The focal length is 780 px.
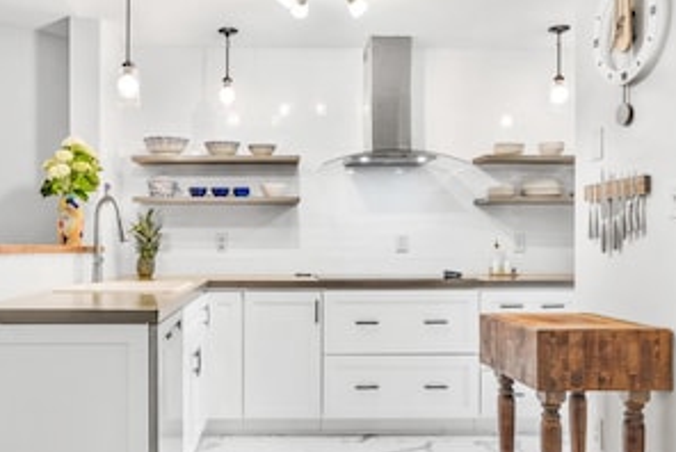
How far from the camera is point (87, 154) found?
4192 millimetres

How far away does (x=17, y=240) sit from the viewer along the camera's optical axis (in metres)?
5.15

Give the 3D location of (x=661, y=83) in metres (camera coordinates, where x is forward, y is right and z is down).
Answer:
(2.68, 1.05, -0.47)

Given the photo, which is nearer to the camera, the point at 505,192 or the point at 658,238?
the point at 658,238

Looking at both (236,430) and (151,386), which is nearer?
(151,386)

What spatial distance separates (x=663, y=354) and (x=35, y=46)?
4.34 metres

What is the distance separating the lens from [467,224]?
5329 mm

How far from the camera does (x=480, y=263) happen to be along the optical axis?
5315mm

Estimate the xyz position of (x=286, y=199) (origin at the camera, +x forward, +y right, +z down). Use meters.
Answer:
(5.04, -0.34, -0.17)

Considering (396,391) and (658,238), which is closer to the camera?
(658,238)

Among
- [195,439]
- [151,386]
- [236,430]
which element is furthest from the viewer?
[236,430]

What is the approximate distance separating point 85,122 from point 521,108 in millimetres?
2867

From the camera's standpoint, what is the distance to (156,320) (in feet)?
7.97

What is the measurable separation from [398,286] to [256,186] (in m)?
1.26

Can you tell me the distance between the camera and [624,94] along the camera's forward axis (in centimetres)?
290

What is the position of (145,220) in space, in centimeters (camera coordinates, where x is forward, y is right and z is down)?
(502, -126, -4)

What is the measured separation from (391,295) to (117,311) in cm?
239

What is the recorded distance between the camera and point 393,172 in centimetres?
531

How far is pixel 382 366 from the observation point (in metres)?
4.55

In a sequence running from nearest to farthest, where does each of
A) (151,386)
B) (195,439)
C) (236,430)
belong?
(151,386)
(195,439)
(236,430)

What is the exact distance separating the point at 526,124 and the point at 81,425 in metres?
3.88

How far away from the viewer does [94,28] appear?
189 inches

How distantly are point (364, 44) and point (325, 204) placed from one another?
1088 mm
